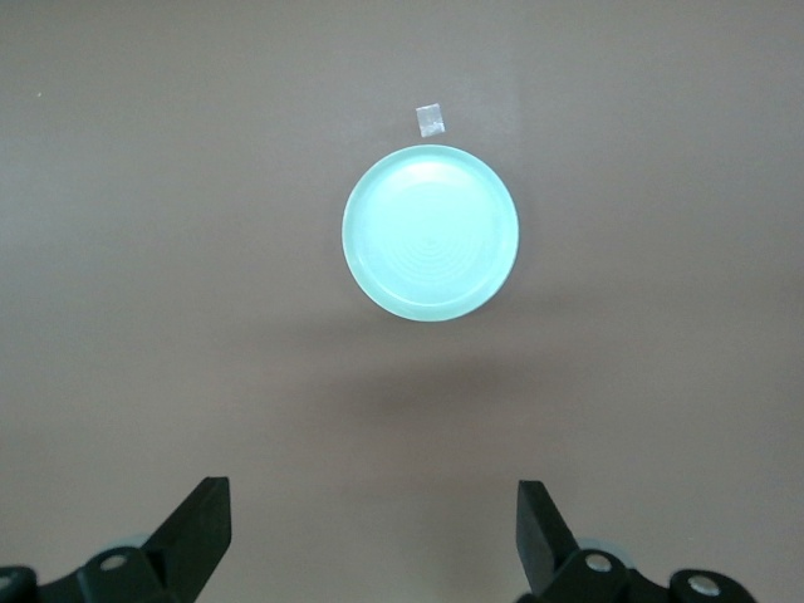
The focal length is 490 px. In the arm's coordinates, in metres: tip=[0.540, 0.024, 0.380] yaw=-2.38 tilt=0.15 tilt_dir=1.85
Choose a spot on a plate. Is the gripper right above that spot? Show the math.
Plate: pixel (431, 225)
Spot straight below the gripper: (420, 286)
Error right in the picture ≈ 0.013 m
Error up in the picture ≈ 0.067 m
Picture right, in the arm's axes = (cos(yaw), sin(yaw)) = (cos(-2.38), sin(-2.38)) = (-0.724, -0.690)
Picture up, in the arm's axes = (-sin(yaw), cos(yaw)) = (0.690, -0.724)
Move = error right × picture right + error up × picture up = 0.013 × (-0.724, -0.690) + 0.067 × (0.690, -0.724) = (0.037, -0.057) m
Goal = tip + move = (0.540, 0.024) + (0.037, -0.057) = (0.577, -0.033) m
Distance to move = √(0.037² + (-0.057)²) = 0.068 m
Lined up (within 0.02 m)? 0.068 ≥ 0.02, so no
